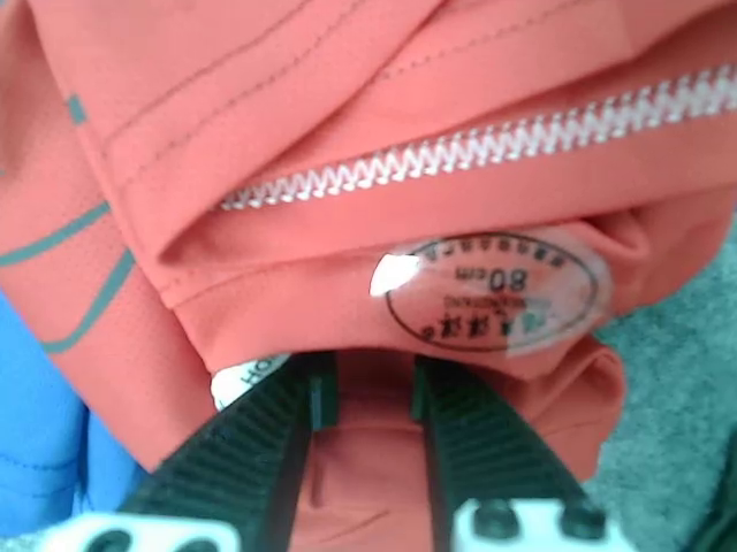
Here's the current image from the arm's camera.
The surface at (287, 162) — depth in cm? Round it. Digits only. 9
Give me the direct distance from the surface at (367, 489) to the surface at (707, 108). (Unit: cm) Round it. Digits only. 10
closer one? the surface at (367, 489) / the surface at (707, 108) surface at (707, 108)
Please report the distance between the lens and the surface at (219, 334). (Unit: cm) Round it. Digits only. 11
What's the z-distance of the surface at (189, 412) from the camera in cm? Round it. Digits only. 12
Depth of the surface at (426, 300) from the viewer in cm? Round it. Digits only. 10
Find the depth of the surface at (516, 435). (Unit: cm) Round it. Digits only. 10
